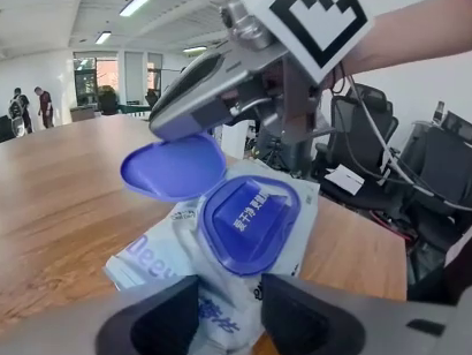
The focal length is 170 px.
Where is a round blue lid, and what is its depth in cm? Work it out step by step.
Position in the image: (170, 168)
Opposite edges: (123, 180), (224, 160)
Span in pixels = √((224 − 123)² + (180 − 160)²) = 103 px
Physical span ≈ 10.2 cm
Depth = focal length × physical span / span in pixels = 170 × 10.2 / 103 = 16.8 cm
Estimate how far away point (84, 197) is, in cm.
17.6
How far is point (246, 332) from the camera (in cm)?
7.9
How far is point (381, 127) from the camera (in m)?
1.099
